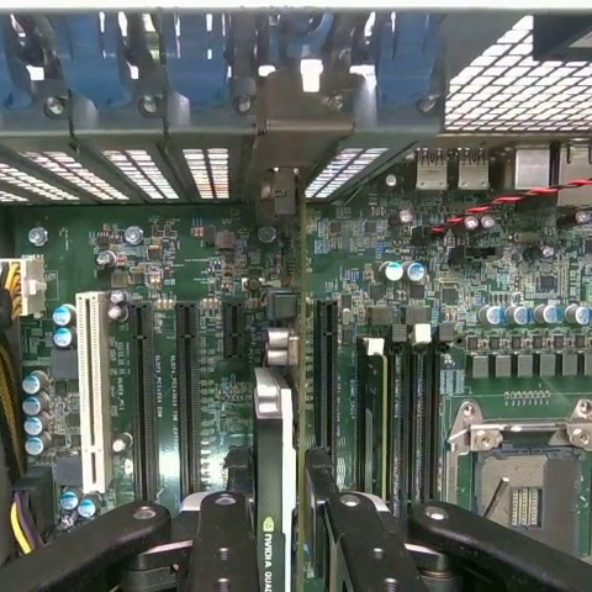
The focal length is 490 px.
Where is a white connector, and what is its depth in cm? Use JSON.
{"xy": [93, 384], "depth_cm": 20.6}
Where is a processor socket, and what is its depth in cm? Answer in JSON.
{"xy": [529, 469], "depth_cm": 22.5}
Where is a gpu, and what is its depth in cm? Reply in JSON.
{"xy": [276, 426], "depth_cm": 14.9}
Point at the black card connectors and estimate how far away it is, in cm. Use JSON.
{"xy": [188, 384], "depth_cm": 21.8}
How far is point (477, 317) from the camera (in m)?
0.221
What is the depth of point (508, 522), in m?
0.226
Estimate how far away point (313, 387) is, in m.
0.219
